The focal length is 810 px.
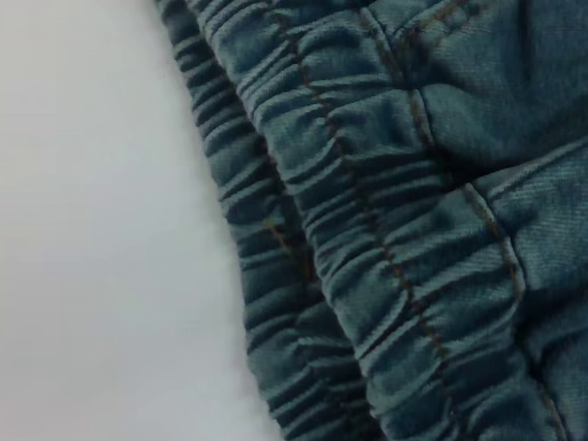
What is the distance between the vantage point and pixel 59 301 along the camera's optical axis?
0.786 feet

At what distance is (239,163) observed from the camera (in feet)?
0.762

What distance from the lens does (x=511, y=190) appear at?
0.208 meters

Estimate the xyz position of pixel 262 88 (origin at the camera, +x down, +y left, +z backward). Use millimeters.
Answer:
(-36, 8, -223)

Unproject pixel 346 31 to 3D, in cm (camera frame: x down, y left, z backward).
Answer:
(-5.2, -1.5, -22.5)

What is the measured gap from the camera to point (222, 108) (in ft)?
0.773

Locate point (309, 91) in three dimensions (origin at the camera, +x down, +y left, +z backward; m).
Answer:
(-0.035, -0.004, -0.221)

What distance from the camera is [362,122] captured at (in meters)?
0.218

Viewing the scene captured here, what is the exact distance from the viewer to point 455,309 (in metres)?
0.205

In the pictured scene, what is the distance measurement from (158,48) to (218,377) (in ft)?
0.322

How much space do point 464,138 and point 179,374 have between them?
103mm

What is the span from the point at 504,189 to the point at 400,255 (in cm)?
3.2

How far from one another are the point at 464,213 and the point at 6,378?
13.8 cm

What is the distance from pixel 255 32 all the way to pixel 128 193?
0.195 ft

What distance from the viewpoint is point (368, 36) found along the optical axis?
0.225 m

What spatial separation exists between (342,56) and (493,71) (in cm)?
4.2

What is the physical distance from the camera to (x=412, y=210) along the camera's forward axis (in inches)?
8.50

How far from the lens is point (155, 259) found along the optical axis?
237 millimetres
